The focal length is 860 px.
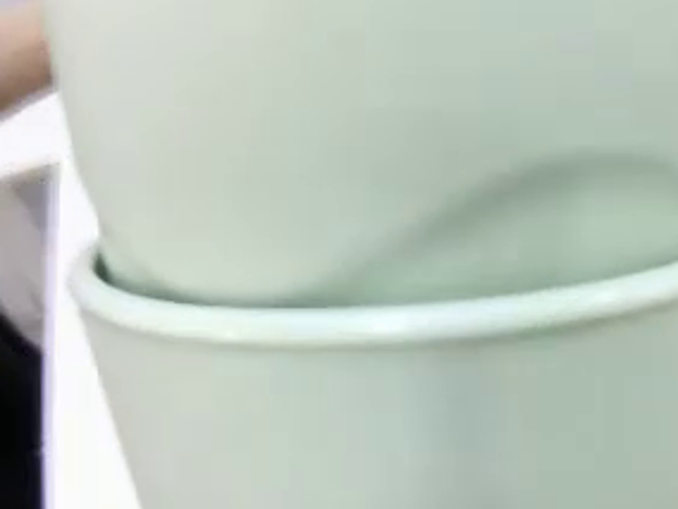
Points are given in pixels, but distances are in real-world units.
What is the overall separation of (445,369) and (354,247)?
1.2 cm

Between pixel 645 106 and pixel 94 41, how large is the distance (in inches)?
1.77

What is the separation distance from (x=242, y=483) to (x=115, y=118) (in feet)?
0.110

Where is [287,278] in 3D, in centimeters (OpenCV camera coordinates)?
(-0.4, 0.2, 6.9)

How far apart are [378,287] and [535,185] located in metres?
0.015

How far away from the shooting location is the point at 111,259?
0.263ft

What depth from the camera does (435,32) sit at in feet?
0.197

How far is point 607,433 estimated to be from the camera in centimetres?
6.9

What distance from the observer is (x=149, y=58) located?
66mm

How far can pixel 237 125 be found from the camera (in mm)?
65

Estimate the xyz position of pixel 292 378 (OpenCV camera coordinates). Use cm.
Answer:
(-0.4, 1.0, 6.8)

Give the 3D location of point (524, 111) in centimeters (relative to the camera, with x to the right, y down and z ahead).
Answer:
(1.4, -1.1, 6.3)

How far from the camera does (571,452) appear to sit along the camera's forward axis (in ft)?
0.225

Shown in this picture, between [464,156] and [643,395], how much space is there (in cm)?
2.5

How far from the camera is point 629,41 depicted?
2.44 inches

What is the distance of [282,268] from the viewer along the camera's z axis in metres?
0.069

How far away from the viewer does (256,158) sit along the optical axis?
2.60 inches
